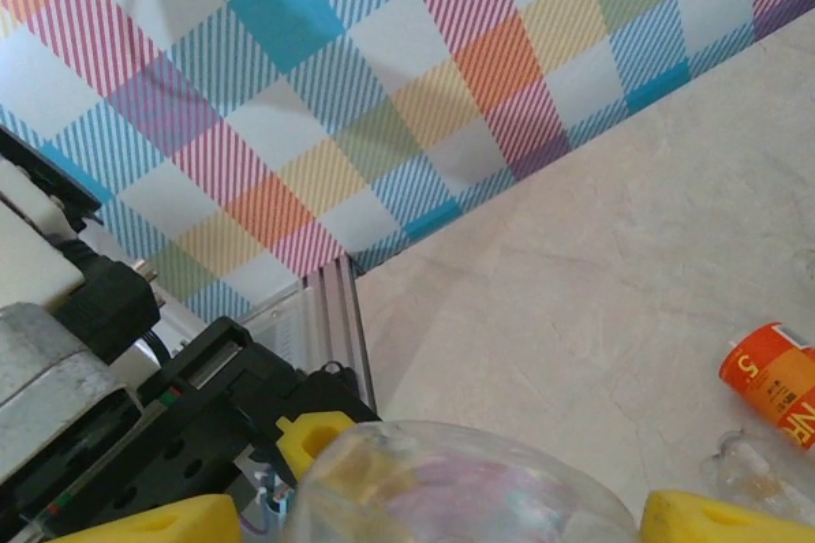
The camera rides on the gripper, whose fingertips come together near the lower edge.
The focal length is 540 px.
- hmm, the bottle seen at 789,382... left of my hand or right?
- Right.
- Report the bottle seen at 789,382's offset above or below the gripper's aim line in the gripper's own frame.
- Down: 11.9 centimetres.
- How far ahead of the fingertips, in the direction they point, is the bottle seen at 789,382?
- Around 22.8 centimetres.
